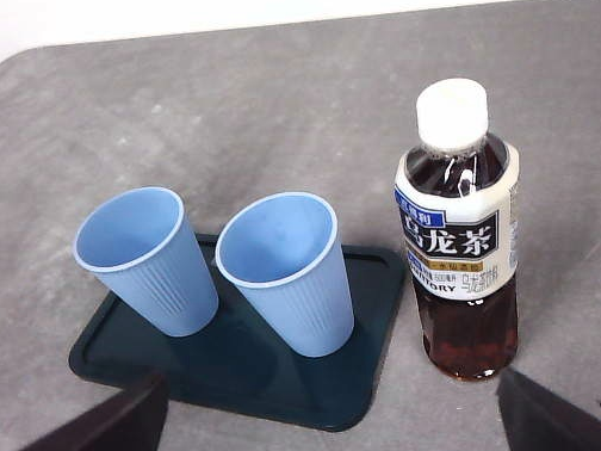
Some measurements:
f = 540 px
Operator: Which way should the bottle located at (x=457, y=179) slide to reach the farther side edge of the photo, left or right?
Robot: left
Operator: Is it false that the bottle located at (x=457, y=179) is bigger than the white cap located at (x=451, y=107) in real life?
Robot: no
Operator: If the white cap located at (x=451, y=107) were pushed to the left in the image, would it end up nearer the photo's centre?
Robot: yes
Operator: On which side should I place a label so it sits over the white cap located at (x=451, y=107), left or right?
Robot: right
